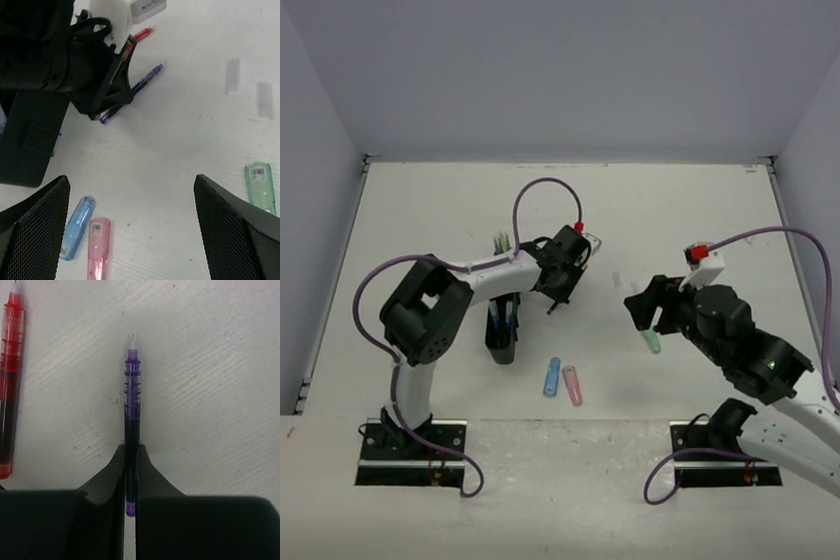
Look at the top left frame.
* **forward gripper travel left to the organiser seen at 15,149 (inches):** 6.0
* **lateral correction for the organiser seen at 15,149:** left
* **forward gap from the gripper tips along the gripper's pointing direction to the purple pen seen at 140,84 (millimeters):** 239
